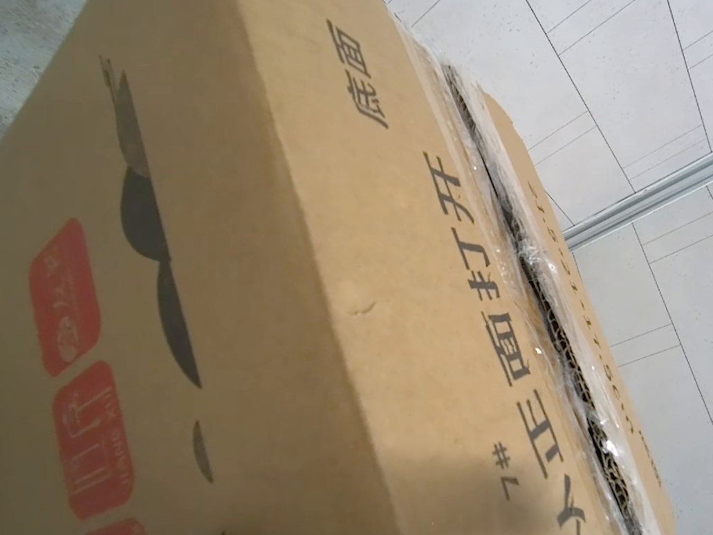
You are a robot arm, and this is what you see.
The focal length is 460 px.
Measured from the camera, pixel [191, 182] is 0.105 meters away.
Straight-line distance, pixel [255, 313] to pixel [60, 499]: 0.100 meters.
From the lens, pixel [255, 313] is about 0.091 meters away.
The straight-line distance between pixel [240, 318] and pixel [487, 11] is 0.565 meters.
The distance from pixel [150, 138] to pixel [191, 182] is 0.019 meters.
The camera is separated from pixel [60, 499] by 0.145 meters.
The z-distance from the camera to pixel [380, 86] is 0.132 meters.
